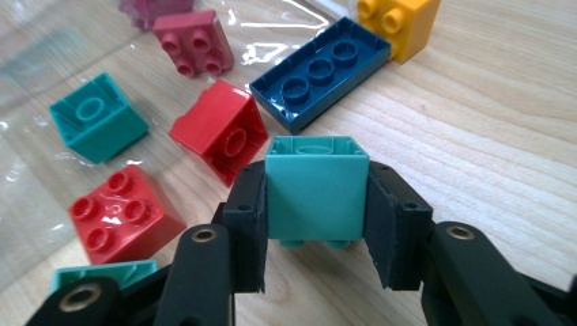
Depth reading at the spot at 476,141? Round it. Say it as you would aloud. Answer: five inches
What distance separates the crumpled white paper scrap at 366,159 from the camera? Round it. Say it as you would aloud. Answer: not in this picture
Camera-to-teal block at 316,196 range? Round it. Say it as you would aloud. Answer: three inches
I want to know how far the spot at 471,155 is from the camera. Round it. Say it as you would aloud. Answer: five inches
